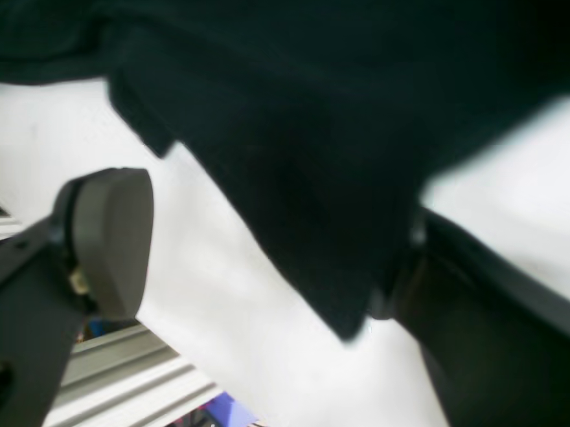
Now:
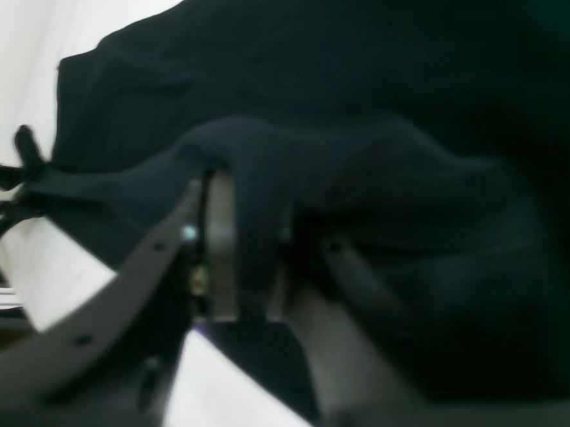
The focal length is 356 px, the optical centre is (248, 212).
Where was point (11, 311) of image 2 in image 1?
[3, 241]
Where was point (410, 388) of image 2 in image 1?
on the gripper
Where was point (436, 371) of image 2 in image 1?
on the gripper
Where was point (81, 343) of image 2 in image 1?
on the gripper
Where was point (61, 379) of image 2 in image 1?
on the gripper
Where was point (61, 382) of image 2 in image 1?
on the gripper
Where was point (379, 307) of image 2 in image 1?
on the gripper
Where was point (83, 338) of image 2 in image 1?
on the gripper
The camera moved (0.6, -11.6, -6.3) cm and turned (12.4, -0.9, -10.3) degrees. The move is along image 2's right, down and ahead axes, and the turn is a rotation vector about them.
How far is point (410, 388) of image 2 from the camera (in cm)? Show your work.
Same point in image 1: it moves with the camera, so can't triangulate
Depth by eye ≈ 4.8 cm
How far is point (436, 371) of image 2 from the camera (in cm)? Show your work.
Same point in image 1: it moves with the camera, so can't triangulate
Depth by eye ≈ 5.1 cm
